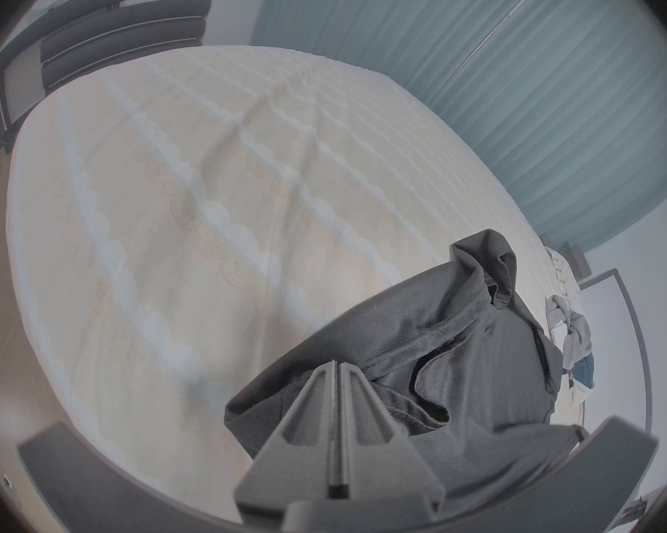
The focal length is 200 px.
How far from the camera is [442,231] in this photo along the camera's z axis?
0.243 m

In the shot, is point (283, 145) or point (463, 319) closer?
point (463, 319)

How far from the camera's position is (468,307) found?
0.498ft

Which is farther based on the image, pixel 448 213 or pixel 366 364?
pixel 448 213

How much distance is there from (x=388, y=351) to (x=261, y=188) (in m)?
0.152

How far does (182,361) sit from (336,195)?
171 mm

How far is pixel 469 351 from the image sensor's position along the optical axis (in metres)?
0.155

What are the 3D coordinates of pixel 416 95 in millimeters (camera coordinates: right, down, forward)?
(532, -1097, 969)

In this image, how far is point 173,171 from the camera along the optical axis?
0.385 feet

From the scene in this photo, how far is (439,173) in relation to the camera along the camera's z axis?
13.37 inches

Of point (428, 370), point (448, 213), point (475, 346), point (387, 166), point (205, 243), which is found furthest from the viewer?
point (448, 213)

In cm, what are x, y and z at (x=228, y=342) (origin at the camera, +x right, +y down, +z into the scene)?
(-5.7, 4.1, 9.7)

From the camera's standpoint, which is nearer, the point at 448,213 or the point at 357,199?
the point at 357,199

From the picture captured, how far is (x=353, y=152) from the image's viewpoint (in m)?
0.227

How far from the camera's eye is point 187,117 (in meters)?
0.142

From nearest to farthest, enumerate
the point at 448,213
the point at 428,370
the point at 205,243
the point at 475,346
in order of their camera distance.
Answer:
the point at 205,243
the point at 428,370
the point at 475,346
the point at 448,213

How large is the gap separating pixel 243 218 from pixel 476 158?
1.068 meters

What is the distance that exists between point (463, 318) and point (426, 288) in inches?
1.61

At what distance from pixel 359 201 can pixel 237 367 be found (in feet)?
0.561

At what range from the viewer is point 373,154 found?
0.248m

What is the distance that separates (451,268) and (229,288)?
200mm

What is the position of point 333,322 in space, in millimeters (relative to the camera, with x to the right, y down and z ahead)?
(0, 35, 123)

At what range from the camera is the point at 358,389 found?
2.79 inches
